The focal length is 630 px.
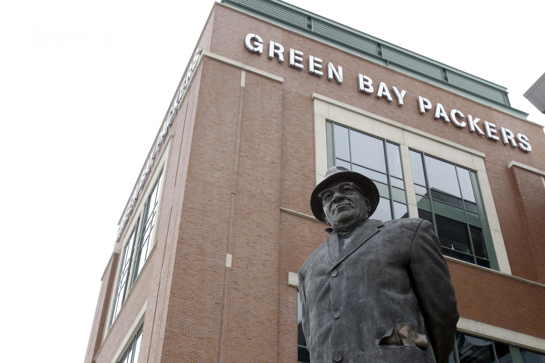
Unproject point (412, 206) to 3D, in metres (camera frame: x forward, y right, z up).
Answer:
(21.69, 4.82, -0.86)

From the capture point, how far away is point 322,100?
23047 millimetres

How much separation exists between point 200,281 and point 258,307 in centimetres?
165

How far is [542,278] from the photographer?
22547 millimetres

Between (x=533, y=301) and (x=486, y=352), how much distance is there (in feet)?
11.4

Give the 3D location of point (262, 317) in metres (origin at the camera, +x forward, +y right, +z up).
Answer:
(16.27, -0.25, -3.54)

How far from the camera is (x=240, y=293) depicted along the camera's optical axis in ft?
53.8

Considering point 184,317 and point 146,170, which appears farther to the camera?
point 146,170

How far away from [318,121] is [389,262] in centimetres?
1724

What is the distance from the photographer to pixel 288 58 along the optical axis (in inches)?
935

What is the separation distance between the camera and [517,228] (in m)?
23.7

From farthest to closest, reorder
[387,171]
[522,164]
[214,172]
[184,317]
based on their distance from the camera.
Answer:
1. [522,164]
2. [387,171]
3. [214,172]
4. [184,317]

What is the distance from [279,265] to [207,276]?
7.66 feet

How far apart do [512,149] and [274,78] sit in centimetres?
1131

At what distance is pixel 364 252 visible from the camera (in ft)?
17.9

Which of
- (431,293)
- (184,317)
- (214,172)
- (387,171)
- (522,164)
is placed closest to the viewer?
(431,293)

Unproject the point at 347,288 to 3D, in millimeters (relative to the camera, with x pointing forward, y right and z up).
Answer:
(5266, 625, -901)

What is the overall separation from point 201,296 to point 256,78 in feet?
29.9

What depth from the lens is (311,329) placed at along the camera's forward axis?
5.52 m

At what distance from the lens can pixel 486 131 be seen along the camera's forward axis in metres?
26.5

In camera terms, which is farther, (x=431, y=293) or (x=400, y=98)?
(x=400, y=98)

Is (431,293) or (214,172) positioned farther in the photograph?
(214,172)

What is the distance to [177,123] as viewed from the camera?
2362 centimetres
